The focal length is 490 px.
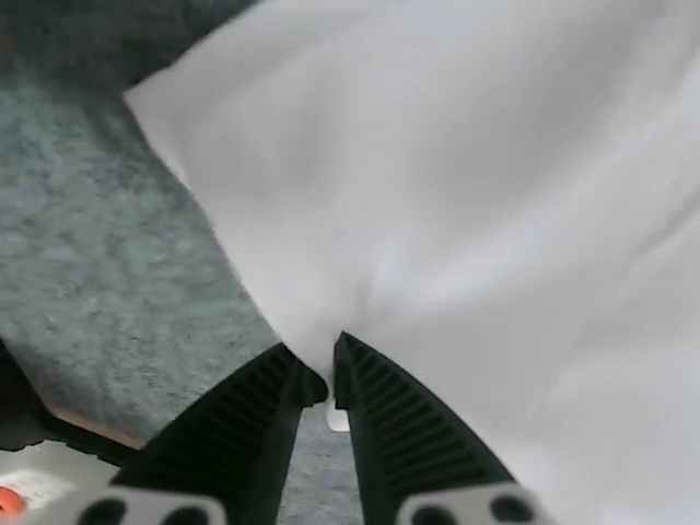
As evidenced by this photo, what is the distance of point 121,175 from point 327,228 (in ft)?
0.187

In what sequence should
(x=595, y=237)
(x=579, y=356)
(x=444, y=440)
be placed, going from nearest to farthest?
1. (x=444, y=440)
2. (x=595, y=237)
3. (x=579, y=356)

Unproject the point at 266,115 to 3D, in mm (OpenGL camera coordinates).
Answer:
(-22, 34, -112)

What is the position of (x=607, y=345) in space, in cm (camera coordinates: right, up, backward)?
(6.9, -2.3, -13.9)

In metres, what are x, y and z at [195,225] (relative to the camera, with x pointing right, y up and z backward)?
(-0.047, 0.010, -0.138)

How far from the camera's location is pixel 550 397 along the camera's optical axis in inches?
6.00

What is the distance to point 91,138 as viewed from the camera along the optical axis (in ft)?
0.414

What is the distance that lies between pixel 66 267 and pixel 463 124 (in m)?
0.127

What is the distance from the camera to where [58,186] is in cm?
13.6

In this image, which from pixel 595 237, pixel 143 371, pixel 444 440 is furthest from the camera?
pixel 143 371

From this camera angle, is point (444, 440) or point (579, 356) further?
point (579, 356)

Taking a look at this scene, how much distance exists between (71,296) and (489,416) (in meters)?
0.141

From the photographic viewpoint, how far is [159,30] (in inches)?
4.27

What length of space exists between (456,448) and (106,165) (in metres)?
0.111

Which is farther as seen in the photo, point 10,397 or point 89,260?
point 10,397

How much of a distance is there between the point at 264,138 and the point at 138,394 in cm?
12.6

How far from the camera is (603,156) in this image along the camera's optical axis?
11.0 centimetres

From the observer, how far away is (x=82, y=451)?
217 millimetres

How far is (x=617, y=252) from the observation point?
0.399 feet

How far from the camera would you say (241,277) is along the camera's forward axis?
0.145 meters

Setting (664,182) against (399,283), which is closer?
(664,182)

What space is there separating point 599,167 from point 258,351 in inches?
4.55

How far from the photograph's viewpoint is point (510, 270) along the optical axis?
0.421 feet
